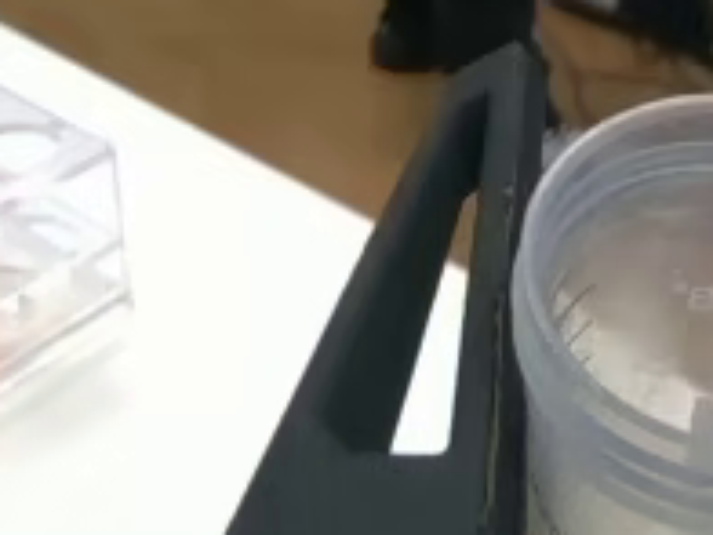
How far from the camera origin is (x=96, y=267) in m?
0.473

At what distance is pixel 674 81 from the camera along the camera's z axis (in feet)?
6.377

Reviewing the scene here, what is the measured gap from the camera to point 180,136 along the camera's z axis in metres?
0.545

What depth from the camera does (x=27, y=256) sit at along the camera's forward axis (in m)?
0.474

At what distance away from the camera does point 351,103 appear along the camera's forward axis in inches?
73.92

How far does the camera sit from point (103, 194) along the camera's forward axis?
1.670 feet

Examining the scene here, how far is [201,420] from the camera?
41.8cm

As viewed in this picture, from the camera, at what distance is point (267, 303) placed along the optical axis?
1.511ft

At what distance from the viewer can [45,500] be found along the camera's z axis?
0.393 m
